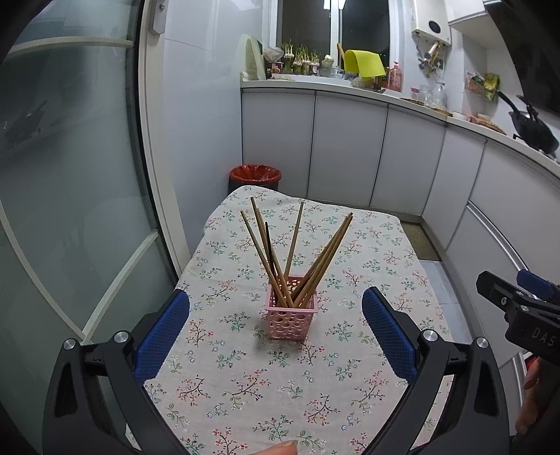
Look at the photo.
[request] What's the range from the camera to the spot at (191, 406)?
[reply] 233 mm or so.
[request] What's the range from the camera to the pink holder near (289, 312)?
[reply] 306 mm or so.
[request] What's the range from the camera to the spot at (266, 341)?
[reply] 351 mm or so.
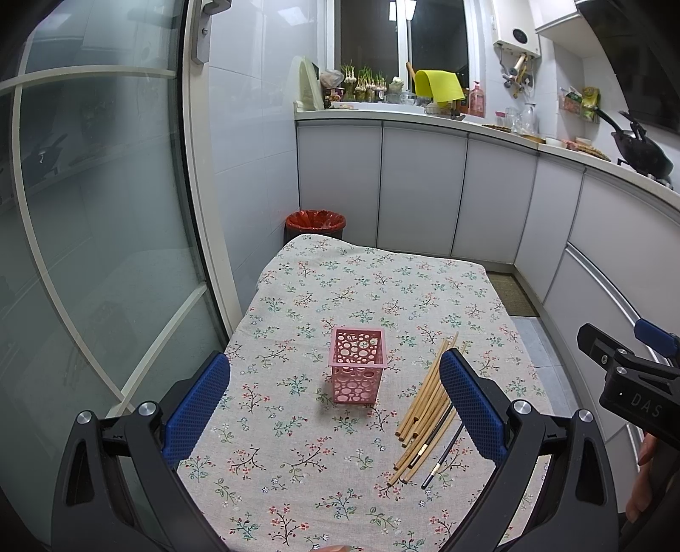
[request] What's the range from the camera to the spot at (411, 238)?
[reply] 1288 mm or so.
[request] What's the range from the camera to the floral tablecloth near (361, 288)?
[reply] 644 mm or so.
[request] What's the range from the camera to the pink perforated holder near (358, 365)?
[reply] 328 mm or so.
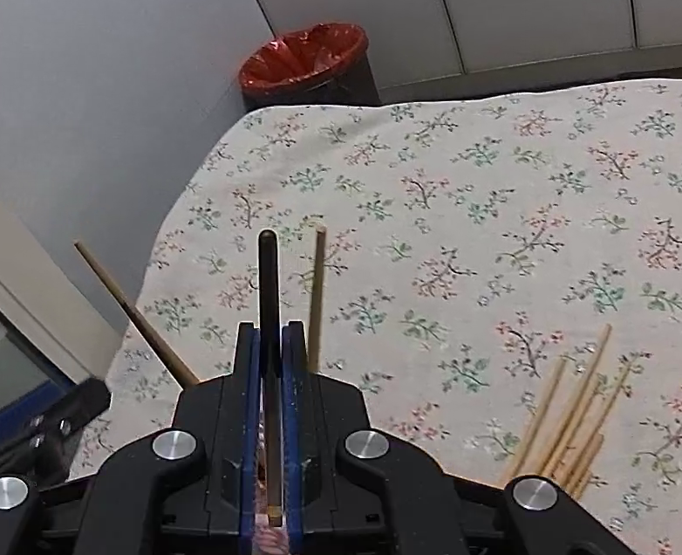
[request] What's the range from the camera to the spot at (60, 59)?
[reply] 608 mm or so.
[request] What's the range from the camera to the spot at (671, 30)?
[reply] 906 mm or so.
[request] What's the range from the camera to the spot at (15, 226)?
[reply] 429 mm or so.
